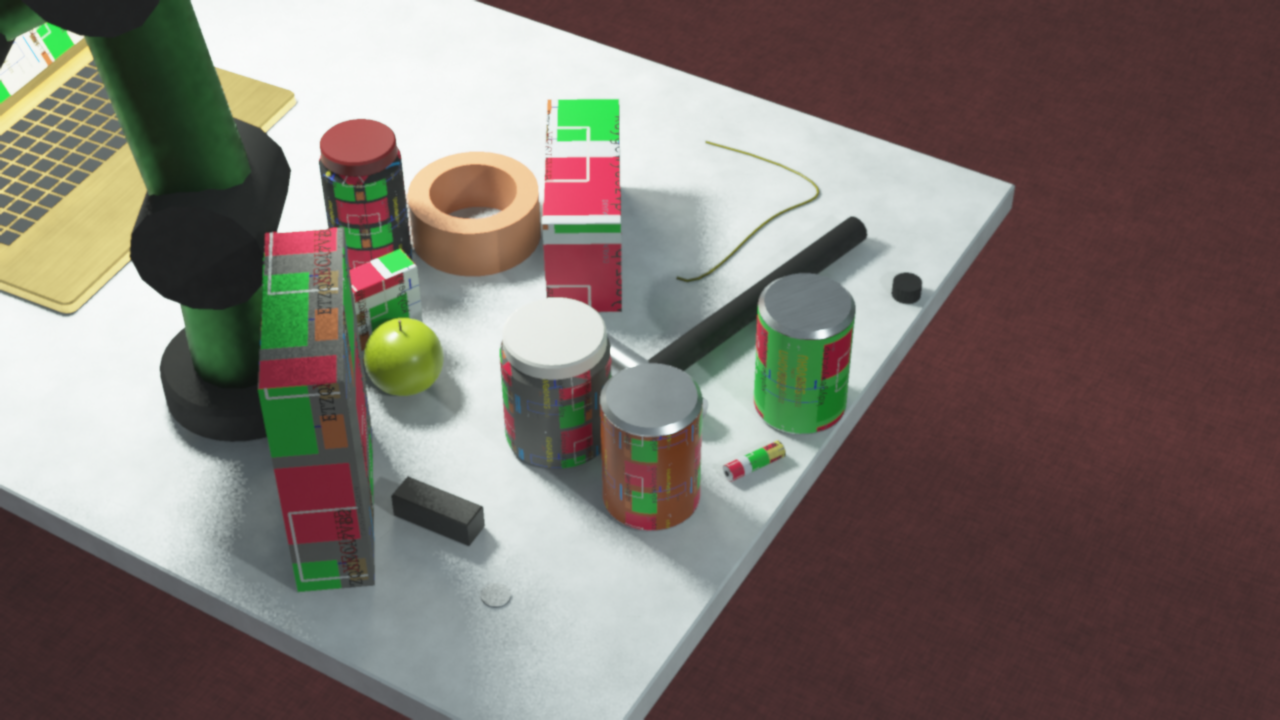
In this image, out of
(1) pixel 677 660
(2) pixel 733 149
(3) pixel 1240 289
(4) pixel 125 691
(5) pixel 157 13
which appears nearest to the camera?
(5) pixel 157 13

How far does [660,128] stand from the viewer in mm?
1798

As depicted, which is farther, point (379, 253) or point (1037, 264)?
point (1037, 264)

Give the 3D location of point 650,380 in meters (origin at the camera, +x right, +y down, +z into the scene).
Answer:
(0.008, 0.015, 1.395)

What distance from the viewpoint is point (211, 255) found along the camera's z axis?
54.41 inches

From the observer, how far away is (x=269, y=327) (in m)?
1.293

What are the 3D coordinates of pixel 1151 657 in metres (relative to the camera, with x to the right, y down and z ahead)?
(0.639, 0.371, 2.402)

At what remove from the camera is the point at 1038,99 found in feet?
10.681

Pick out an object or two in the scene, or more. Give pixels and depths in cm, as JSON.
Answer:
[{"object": "box", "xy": [317, 408], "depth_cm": 126.9}, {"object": "cap", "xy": [906, 288], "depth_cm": 161.2}]

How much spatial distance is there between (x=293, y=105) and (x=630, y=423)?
0.629 m

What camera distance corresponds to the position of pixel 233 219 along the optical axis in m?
1.358

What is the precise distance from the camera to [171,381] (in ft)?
4.933

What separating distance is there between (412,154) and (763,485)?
51.4 centimetres

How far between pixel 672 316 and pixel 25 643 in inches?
47.54

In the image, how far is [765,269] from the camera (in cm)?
165.2

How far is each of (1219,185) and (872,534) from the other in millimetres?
966

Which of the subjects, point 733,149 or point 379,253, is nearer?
point 379,253

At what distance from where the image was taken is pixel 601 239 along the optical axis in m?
1.557
